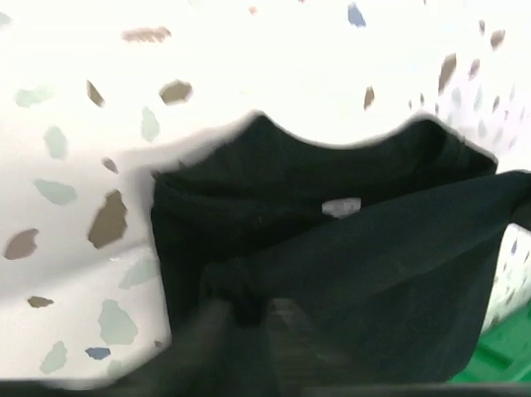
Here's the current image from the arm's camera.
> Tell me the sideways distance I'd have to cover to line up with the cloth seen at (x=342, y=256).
About 1.8 inches right.
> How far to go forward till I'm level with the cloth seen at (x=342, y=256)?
Roughly 1.6 inches ahead of the tips.
